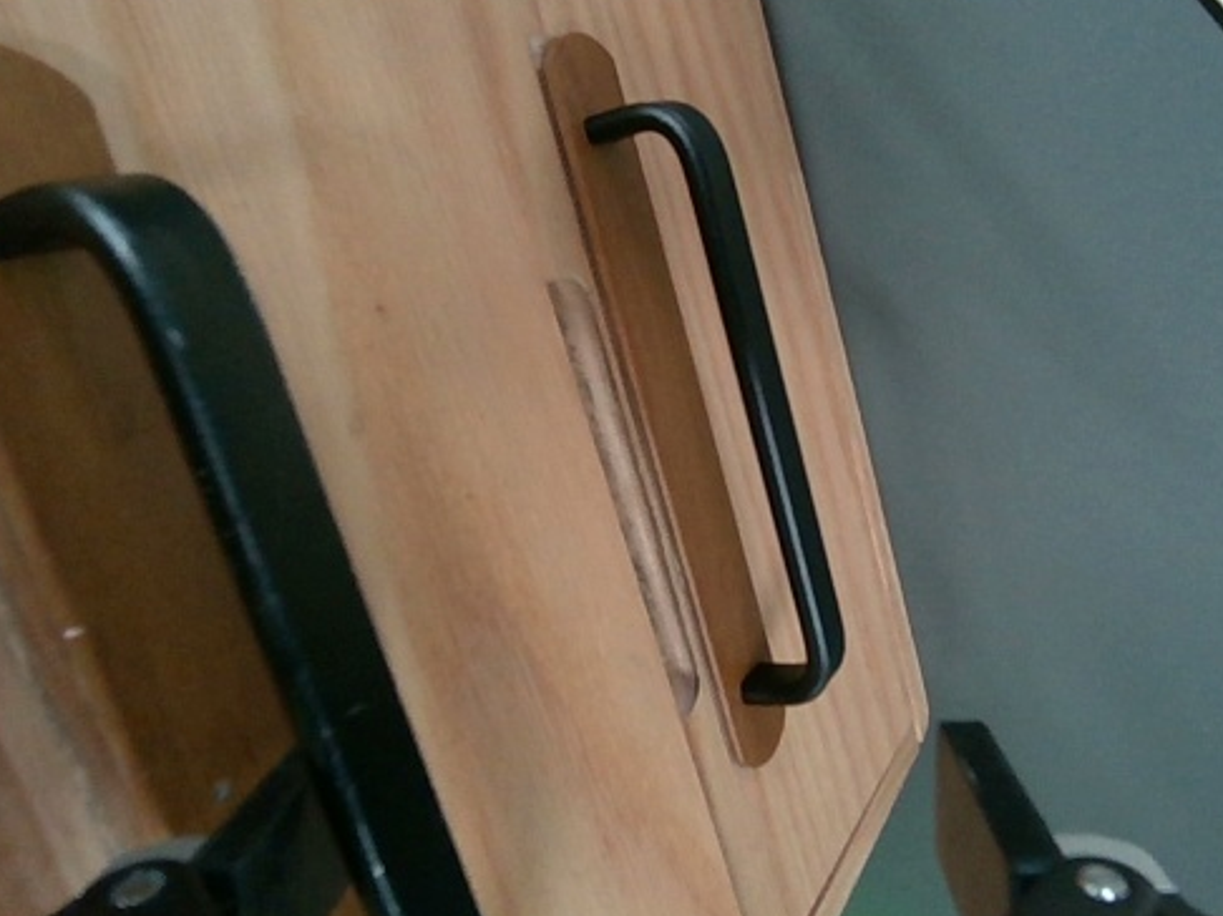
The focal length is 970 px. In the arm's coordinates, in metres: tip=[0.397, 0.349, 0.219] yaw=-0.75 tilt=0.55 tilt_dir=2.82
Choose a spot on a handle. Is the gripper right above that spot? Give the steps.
Handle: at (149, 235)
Spot straight below the gripper: (997, 351)
Gap right in the image ≈ -0.038 m
Gap up in the image ≈ 0.085 m
Image right, in the arm's axes = (cos(yaw), sin(yaw)) = (cos(-0.75), sin(-0.75)) = (0.732, -0.682)
Image up, in the arm's axes = (-sin(yaw), cos(yaw)) = (0.682, 0.732)
Move = gap right * image right + gap up * image up = -0.038 * (0.732, -0.682) + 0.085 * (0.682, 0.732) = (0.030, 0.088) m
Target = tip + move = (0.397, 0.349) + (0.030, 0.088) = (0.427, 0.437) m
Distance to move = sqrt(0.030^2 + 0.088^2) = 0.093 m
Lined up (within 0.02 m)? 0.093 >= 0.02, so no
